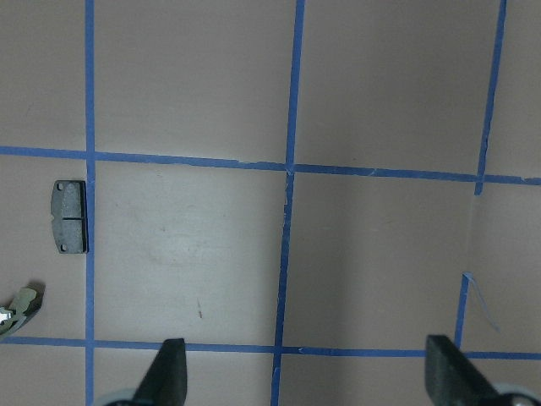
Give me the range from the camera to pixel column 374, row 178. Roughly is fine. I'd estimate 49 centimetres.
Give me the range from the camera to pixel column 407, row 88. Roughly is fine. I'd estimate 48 centimetres.
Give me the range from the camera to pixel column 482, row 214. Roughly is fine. I'd estimate 51 centimetres.
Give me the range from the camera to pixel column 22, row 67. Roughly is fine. I'd estimate 45 centimetres.
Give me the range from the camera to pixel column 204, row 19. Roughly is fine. I'd estimate 46 centimetres.
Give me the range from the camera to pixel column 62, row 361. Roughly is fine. I'd estimate 50 centimetres.
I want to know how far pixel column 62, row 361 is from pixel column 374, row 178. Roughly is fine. The distance is about 46 centimetres.
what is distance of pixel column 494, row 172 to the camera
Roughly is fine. Close to 50 centimetres.
